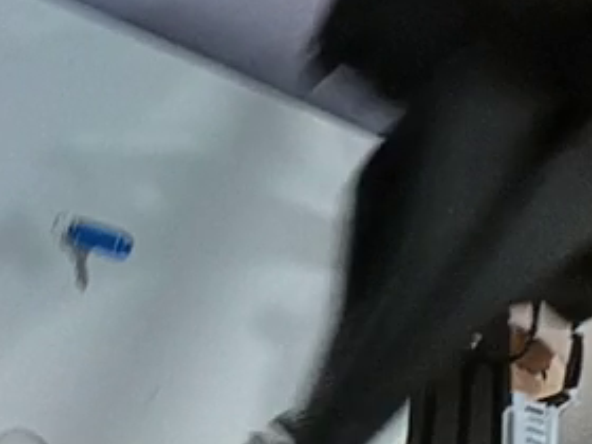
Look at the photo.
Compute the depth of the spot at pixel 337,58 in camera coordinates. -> 6.8 inches
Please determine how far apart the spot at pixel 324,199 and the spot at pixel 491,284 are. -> 21.4 inches
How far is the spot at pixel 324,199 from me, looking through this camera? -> 26.2 inches
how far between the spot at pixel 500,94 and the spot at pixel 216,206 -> 19.2 inches
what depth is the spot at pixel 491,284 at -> 4.9 inches
